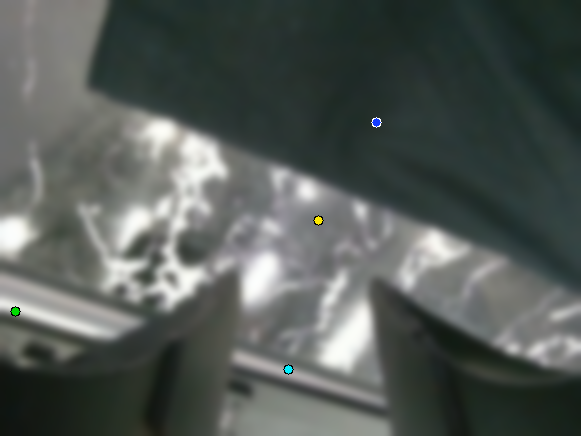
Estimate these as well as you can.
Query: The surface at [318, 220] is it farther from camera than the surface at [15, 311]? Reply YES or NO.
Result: NO
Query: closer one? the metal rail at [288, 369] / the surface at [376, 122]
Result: Should be the surface at [376, 122].
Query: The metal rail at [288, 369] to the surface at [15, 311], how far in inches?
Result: Somewhere around 7.8 in.
